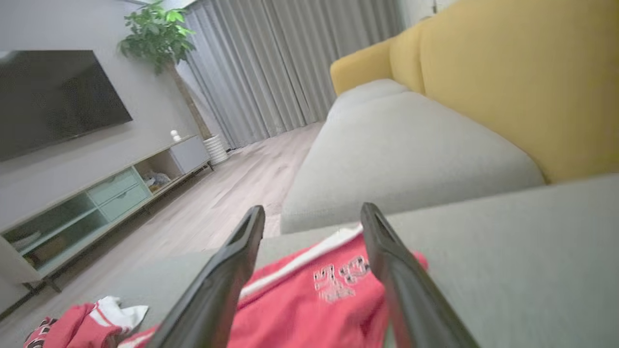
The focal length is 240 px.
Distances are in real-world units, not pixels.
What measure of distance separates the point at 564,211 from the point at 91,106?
3.04m

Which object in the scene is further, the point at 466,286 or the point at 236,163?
the point at 236,163

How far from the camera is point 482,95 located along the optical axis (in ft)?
2.11

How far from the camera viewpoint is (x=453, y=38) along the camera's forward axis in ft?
2.51

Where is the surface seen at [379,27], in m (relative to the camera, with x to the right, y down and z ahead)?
(0.879, -2.101, 2.956)

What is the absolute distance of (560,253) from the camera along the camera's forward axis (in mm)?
205

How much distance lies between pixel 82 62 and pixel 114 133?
2.189 ft

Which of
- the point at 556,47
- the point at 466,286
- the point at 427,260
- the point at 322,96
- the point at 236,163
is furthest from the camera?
the point at 322,96

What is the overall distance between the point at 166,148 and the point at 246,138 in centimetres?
162.3

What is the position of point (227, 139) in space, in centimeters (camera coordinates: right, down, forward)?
(-138.2, -90.9, 400.0)

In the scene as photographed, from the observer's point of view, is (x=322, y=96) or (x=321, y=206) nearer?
(x=321, y=206)

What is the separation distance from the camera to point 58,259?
5.046ft

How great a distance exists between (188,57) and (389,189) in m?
4.09

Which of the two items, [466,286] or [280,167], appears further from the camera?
[280,167]

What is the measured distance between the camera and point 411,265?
74 mm

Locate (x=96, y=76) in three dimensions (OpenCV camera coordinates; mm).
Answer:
(-2034, -1127, 2187)

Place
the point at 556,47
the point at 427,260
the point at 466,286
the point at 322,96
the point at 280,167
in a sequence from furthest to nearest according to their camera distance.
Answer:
1. the point at 322,96
2. the point at 280,167
3. the point at 556,47
4. the point at 427,260
5. the point at 466,286

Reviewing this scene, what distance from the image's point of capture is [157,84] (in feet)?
9.58

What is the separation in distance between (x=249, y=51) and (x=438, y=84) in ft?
10.12

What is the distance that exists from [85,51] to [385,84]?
9.045 feet

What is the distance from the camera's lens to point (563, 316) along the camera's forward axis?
162 mm

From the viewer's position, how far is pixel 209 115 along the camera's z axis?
147.61 inches

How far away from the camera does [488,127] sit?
0.64m
